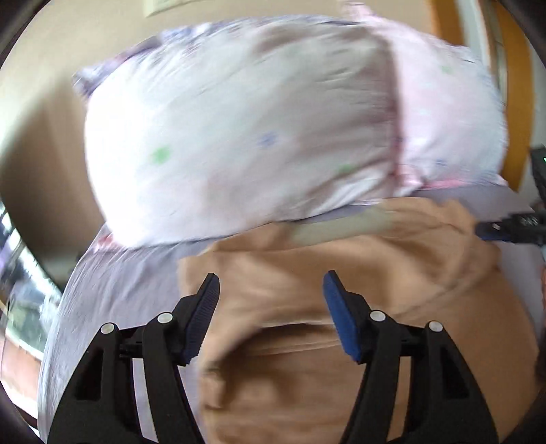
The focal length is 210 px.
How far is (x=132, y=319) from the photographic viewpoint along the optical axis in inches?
9.02

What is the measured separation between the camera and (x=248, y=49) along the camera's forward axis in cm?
22.9

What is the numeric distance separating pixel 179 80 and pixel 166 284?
0.312 meters

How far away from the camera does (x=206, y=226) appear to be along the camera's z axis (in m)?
0.314

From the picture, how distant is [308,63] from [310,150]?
0.468 feet

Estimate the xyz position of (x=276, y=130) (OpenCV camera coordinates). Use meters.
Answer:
(0.008, -0.129, 0.269)

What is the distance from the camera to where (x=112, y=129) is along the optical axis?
0.256 m

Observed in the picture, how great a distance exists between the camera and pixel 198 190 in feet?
0.939

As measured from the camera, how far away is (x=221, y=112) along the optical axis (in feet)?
0.828

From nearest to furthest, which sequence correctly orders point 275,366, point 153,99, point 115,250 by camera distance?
point 275,366
point 153,99
point 115,250

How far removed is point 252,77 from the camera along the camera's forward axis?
0.240 meters

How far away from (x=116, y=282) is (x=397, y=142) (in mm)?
587

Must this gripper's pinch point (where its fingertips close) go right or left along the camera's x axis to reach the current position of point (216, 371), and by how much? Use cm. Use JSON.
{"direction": "left", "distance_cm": 5.3}

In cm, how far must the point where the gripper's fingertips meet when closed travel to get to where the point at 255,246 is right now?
17.8

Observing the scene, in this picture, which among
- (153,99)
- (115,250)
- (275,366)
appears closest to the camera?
(275,366)

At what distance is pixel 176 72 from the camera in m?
0.238

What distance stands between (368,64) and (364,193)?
245 mm

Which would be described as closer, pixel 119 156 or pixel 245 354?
pixel 245 354

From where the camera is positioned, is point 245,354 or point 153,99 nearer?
point 245,354

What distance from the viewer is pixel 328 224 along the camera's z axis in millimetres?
332

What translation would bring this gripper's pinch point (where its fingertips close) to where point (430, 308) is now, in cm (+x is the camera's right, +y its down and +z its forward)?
(17.5, 5.7, 3.6)

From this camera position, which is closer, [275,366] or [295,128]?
[275,366]

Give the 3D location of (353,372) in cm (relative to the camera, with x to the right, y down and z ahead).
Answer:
(7.8, 14.0, 15.2)

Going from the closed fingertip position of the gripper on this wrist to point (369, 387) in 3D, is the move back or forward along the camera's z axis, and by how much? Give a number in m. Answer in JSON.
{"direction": "back", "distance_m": 0.087}

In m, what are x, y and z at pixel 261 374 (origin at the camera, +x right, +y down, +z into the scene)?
(-0.009, 0.144, 0.164)

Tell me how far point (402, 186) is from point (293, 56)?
1.053ft

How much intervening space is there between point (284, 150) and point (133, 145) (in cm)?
23.6
